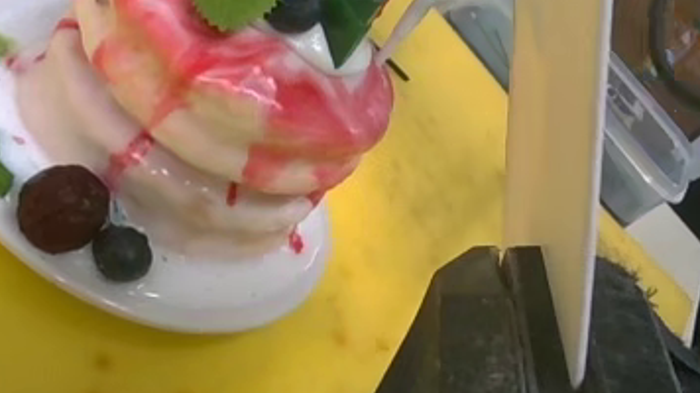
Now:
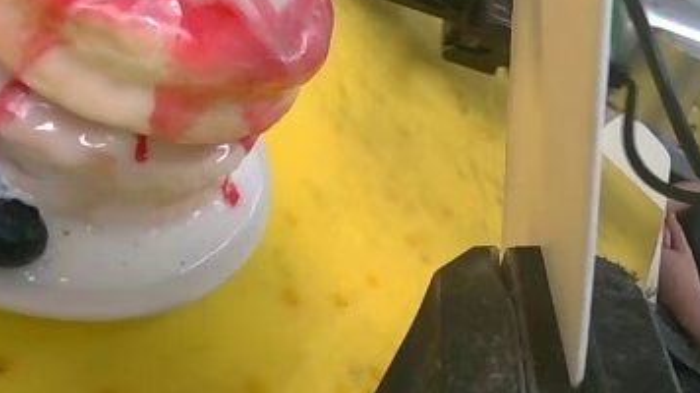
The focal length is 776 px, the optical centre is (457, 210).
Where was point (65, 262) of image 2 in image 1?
[162, 282]
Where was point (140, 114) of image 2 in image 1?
[235, 166]
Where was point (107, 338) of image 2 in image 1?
[187, 351]
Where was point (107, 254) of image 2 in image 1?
[195, 280]
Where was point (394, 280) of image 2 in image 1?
hidden
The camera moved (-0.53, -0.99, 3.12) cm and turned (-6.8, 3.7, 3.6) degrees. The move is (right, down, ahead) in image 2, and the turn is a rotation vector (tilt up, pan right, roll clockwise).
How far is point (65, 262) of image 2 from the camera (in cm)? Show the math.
Match in image 1: (162, 282)
Lens distortion: small
With the camera's turn undone = (162, 282) rotated by (6.8, -3.7, -3.6) degrees = (107, 211)
Parallax in y = 211 - 262 = -51 px
Pixels from centre = 211 - 210 = 1 px
Depth = (focal length * move down - pixels from centre * move ahead) / parallax = (776 * (-0.99) - 1 * 3.12) / (-51) = (-768.24 - 3.12) / (-51) = -771.36 / (-51) = 15.1 cm
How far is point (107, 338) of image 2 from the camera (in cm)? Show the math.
Match in image 1: (187, 351)
Lens distortion: small
With the camera's turn undone = (187, 351) rotated by (6.8, -3.7, -3.6) degrees = (141, 278)
Parallax in y = 278 - 338 = -60 px
Pixels from centre = 278 - 210 = 68 px
Depth = (focal length * move down - pixels from centre * move ahead) / parallax = (776 * (-0.99) - 68 * 3.12) / (-60) = (-768.24 - 212.16) / (-60) = -980.4 / (-60) = 16.3 cm
